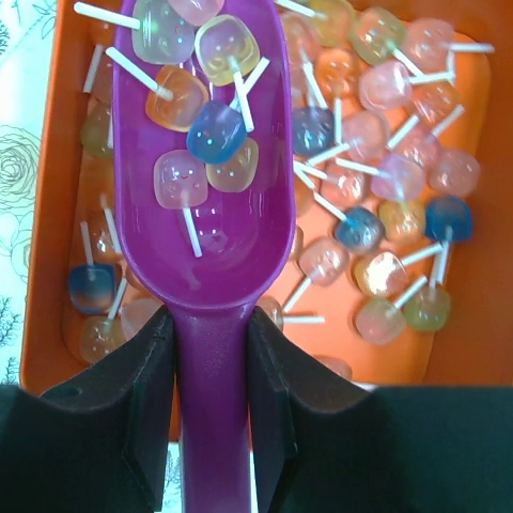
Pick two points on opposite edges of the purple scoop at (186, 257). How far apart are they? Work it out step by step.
Real size ~ 5.1 cm
Edge pixels: (127, 260), (287, 254)
Size in the image = sqrt((287 - 127)**2 + (260 - 254)**2) = 160 px
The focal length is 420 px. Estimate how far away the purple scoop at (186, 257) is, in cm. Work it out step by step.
Depth = focal length * real size / size in the image = 420 * 5.1 / 160 = 13.4 cm
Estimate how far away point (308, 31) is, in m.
0.178
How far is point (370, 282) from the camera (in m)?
0.199
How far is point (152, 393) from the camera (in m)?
0.088
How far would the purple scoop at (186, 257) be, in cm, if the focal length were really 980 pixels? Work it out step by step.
Depth = focal length * real size / size in the image = 980 * 5.1 / 160 = 31.2 cm
